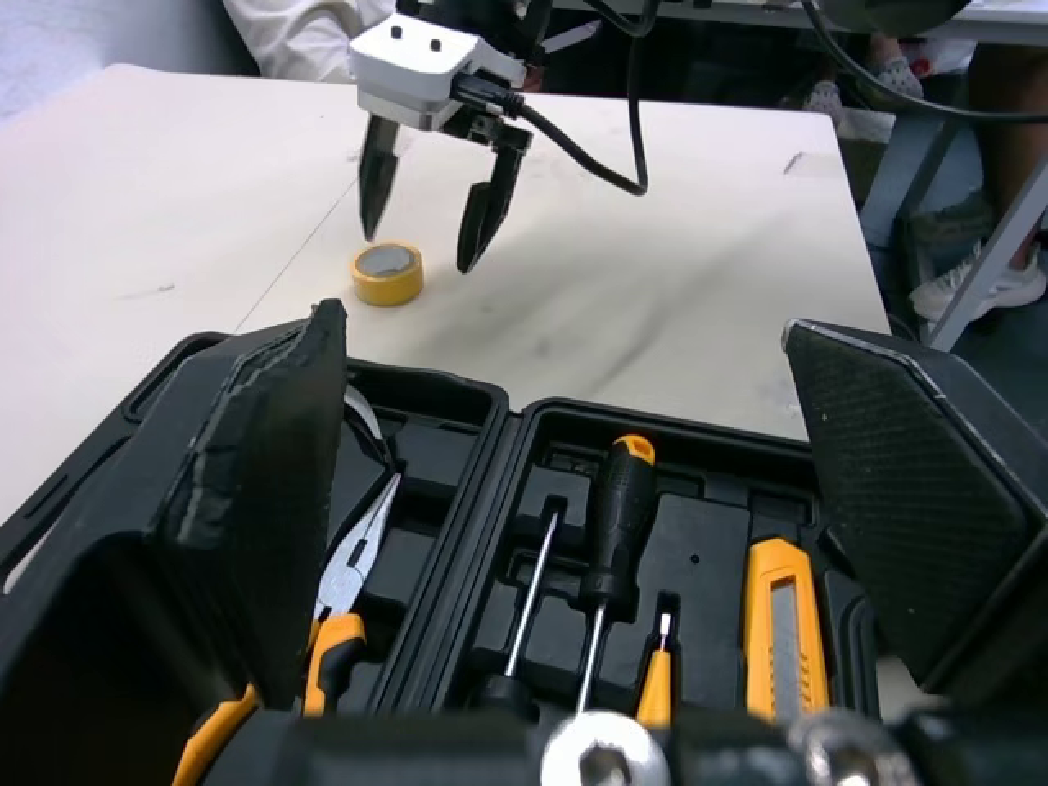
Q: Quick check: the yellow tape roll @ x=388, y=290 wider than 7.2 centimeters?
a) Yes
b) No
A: b
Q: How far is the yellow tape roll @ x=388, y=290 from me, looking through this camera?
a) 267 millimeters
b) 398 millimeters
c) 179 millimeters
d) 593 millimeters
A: b
